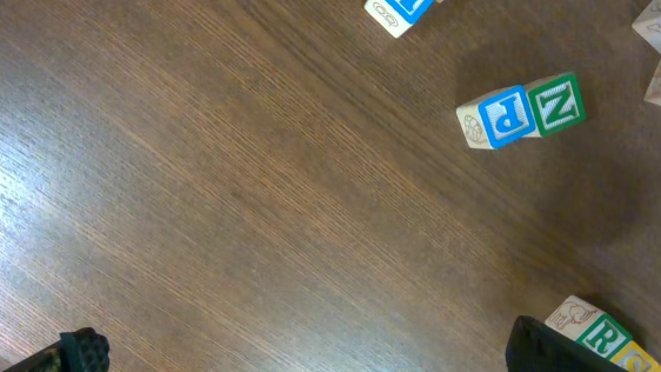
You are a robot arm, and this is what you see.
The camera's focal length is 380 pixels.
Turned upside down by a half turn, would the image show the plain wooden cube at (652, 25) in its right half?
no
Putting the blue-faced cube at (495, 118) and the plain wooden cube at (652, 25) in a lunchbox without changing their sideways order in the image, on which side does the plain wooden cube at (652, 25) end up: left or right?
right
If paint floods the photo upward from the bottom, does the plain wooden cube at (652, 25) stay clear of it longer than the blue-faced cube at (495, 118)?
yes
Viewed upside down, would the blue-faced cube at (495, 118) look higher in the photo than the plain wooden cube at (652, 25)?
yes
